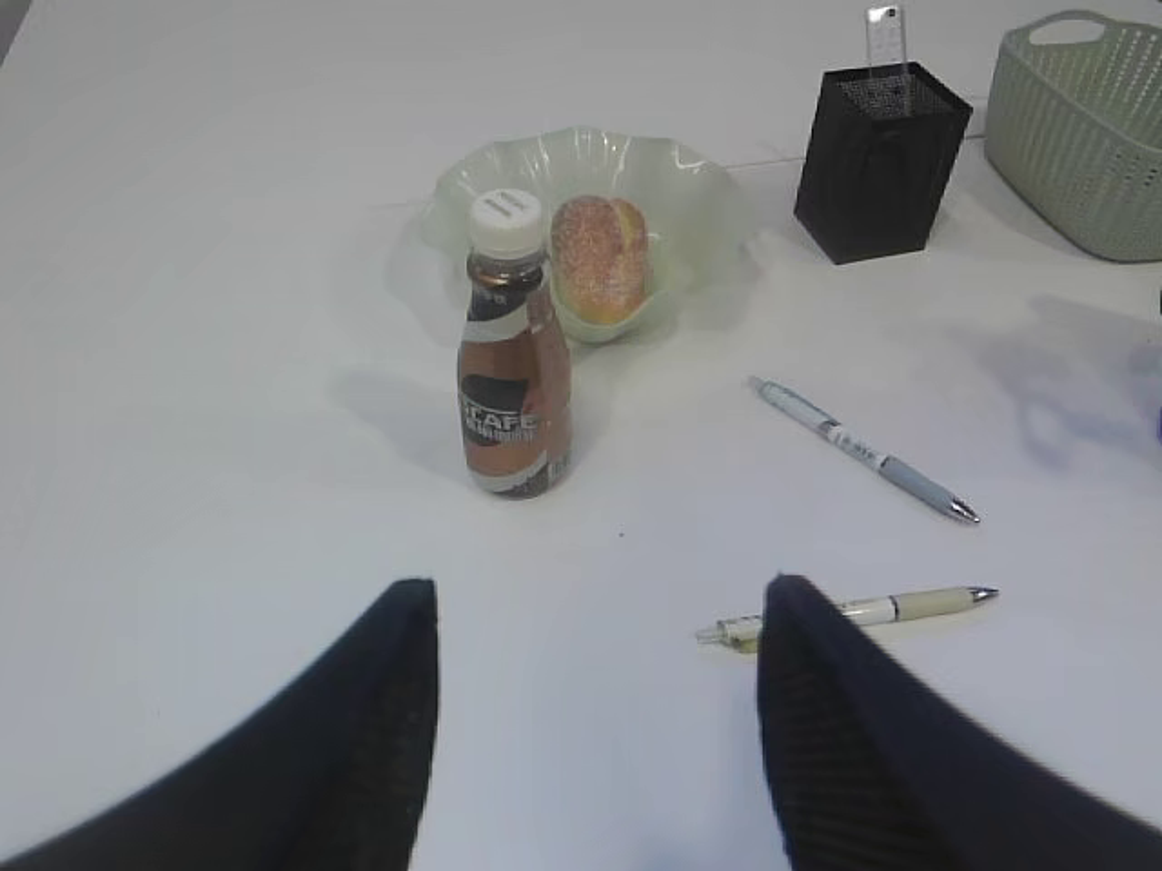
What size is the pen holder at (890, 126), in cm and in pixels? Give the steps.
Actual size ≈ 13.0 cm
Edges: (861, 258), (903, 67)
Size in pixels = √((903 − 861)² + (258 − 67)²) = 196 px
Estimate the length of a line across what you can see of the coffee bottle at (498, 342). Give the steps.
Actual size ≈ 4.8 cm
Edges: (462, 344), (564, 341)
Size in pixels = √((564 − 462)² + (344 − 341)²) = 102 px
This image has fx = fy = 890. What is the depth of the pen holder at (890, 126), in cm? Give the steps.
Distance from the camera = focal length × actual size / size in pixels = 890 × 13.0 / 196 = 59.0 cm
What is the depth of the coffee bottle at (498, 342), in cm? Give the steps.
Distance from the camera = focal length × actual size / size in pixels = 890 × 4.8 / 102 = 41.9 cm
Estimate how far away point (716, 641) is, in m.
0.420
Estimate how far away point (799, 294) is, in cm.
61.0
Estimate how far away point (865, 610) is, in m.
0.428
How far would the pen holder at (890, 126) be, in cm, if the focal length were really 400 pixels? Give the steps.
Distance from the camera = focal length × actual size / size in pixels = 400 × 13.0 / 196 = 26.5 cm
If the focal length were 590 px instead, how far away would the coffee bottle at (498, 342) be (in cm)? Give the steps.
Distance from the camera = focal length × actual size / size in pixels = 590 × 4.8 / 102 = 27.8 cm
